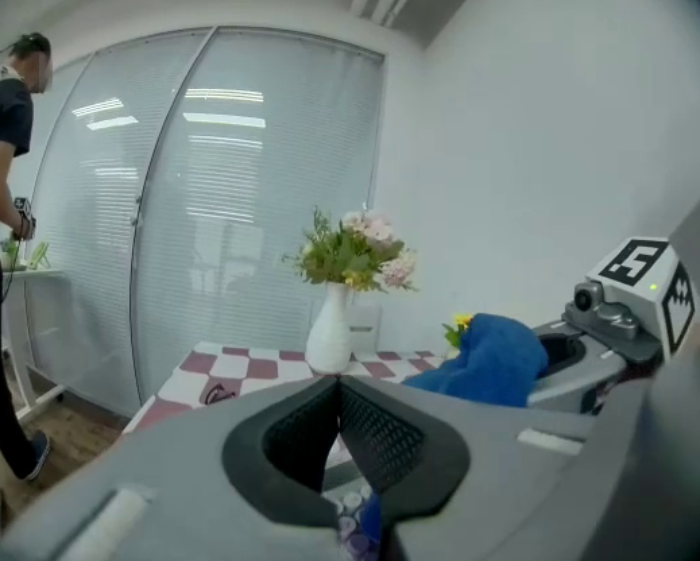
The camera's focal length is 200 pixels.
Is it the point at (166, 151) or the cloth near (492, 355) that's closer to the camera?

the cloth near (492, 355)

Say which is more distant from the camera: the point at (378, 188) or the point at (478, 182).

the point at (378, 188)

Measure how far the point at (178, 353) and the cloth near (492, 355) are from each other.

115 centimeters

